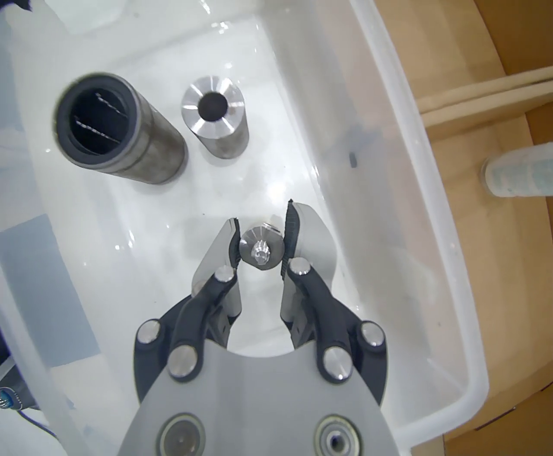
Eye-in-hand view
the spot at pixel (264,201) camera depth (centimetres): 17.8
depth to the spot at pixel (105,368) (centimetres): 18.0
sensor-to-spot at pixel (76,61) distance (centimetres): 15.4
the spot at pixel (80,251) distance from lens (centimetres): 17.5
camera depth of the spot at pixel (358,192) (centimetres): 12.9
